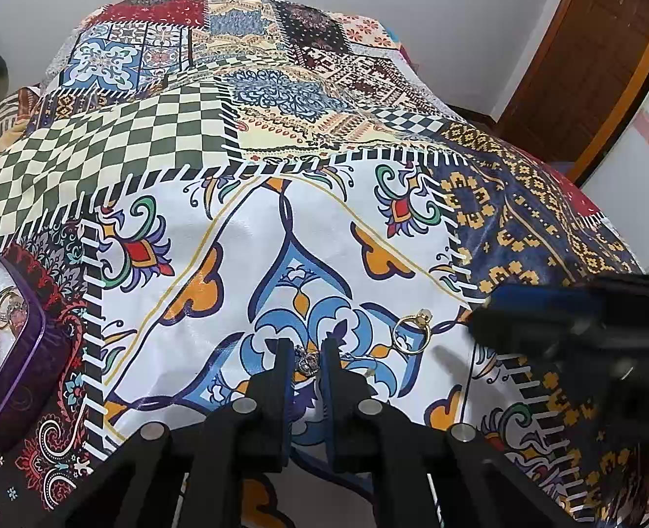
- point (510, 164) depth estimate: 19.7 centimeters
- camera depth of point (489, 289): 16.3 centimeters
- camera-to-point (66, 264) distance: 11.0 centimeters
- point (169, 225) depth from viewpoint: 12.0 centimeters
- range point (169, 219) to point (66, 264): 6.5 centimeters
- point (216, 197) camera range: 12.7 centimeters
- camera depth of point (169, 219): 12.0 centimeters
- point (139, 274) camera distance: 11.8 centimeters
